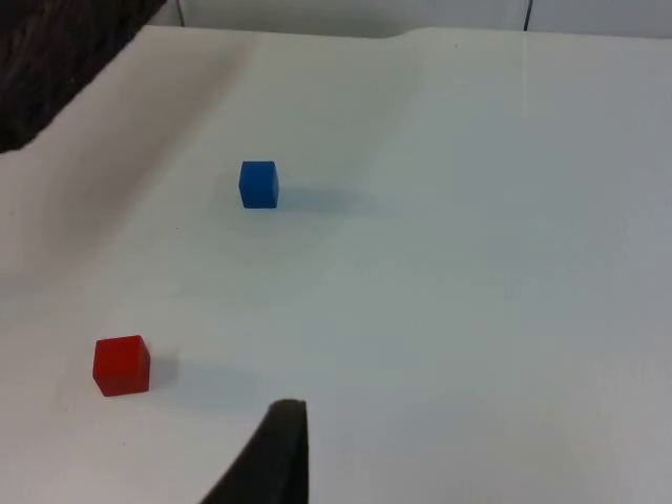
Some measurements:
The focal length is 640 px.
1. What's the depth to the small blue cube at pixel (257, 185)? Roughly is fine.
approx. 53 cm
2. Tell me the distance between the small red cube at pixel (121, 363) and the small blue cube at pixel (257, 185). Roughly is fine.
approx. 19 cm
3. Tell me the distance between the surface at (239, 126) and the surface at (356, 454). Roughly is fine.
approx. 35 cm
